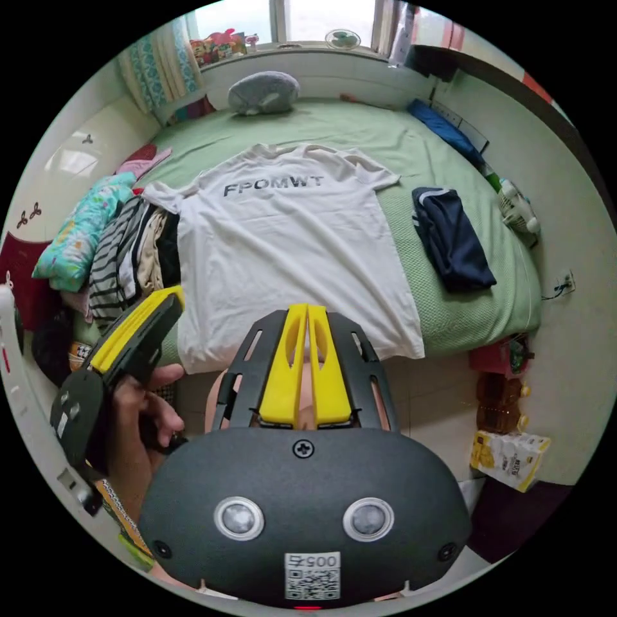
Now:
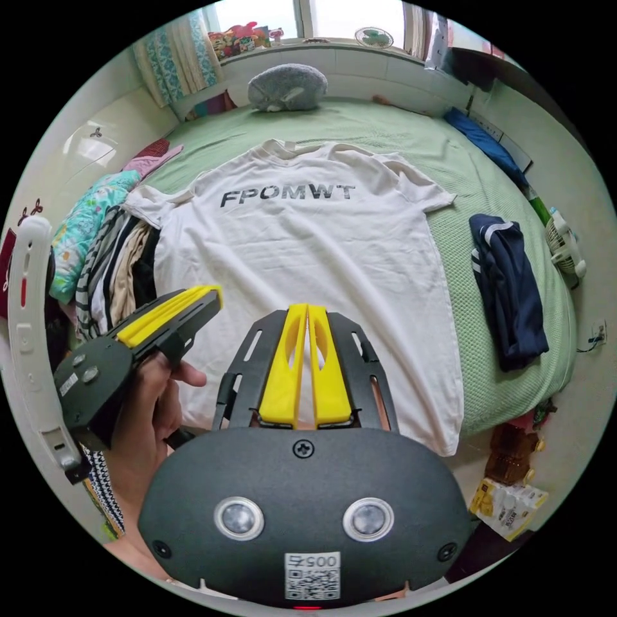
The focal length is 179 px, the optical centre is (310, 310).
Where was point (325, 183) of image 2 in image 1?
[301, 175]
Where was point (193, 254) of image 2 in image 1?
[208, 229]
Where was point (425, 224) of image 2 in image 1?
[375, 197]
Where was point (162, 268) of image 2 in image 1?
[185, 239]
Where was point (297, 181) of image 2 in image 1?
[281, 175]
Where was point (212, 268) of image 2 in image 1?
[224, 238]
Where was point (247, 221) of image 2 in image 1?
[247, 205]
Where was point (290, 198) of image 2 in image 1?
[277, 187]
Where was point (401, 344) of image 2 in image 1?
[362, 271]
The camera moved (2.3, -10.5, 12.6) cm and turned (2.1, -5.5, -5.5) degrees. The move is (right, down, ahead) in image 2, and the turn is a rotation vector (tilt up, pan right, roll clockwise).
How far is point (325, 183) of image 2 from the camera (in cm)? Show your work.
Same point in image 1: (301, 175)
Lens distortion: too large to triangulate
Estimated depth ≈ 33.0 cm
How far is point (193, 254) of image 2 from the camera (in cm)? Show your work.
Same point in image 1: (208, 229)
Lens distortion: too large to triangulate
Estimated depth ≈ 28.9 cm
